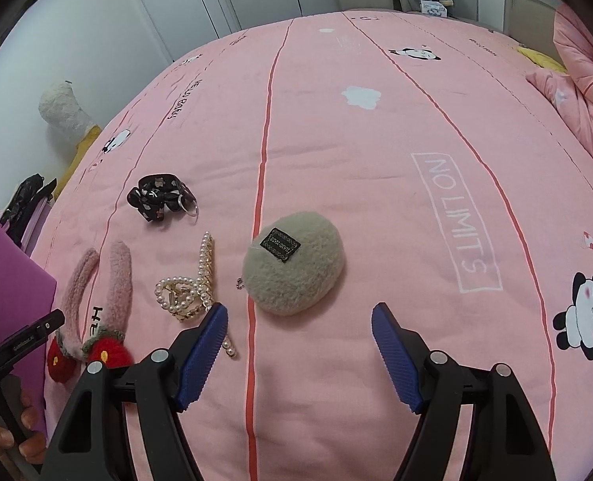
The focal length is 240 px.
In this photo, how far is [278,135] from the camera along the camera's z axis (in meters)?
0.29

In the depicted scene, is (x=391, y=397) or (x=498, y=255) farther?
(x=498, y=255)

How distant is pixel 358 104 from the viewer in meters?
0.29

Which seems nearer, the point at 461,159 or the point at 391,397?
the point at 391,397

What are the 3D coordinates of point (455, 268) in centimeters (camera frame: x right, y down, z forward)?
(12.3, 2.1, 15.7)

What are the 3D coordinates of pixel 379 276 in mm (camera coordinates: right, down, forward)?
(61, 26, 169)

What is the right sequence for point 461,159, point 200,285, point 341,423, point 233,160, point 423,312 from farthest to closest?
point 233,160 > point 461,159 > point 200,285 > point 423,312 > point 341,423

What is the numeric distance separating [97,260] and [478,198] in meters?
0.46

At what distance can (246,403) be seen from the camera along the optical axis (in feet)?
0.47

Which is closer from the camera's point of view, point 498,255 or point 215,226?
point 498,255

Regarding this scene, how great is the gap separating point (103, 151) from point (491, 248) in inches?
30.08

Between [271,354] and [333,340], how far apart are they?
0.149ft

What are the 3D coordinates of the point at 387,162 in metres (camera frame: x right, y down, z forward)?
(0.092, -0.080, 0.225)

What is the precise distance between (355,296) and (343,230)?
56 mm

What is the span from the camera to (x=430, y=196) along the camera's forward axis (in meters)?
0.20

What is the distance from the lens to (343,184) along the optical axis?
222mm

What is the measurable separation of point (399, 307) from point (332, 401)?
8.0 centimetres

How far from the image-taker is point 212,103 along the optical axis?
15.65 inches

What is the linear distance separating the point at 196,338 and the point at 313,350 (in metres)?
0.10

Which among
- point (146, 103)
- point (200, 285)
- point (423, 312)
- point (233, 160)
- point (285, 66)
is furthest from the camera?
point (146, 103)

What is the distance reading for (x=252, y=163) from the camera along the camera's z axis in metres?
0.27

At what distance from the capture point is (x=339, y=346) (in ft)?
0.50

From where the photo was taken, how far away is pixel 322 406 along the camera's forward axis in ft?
0.43
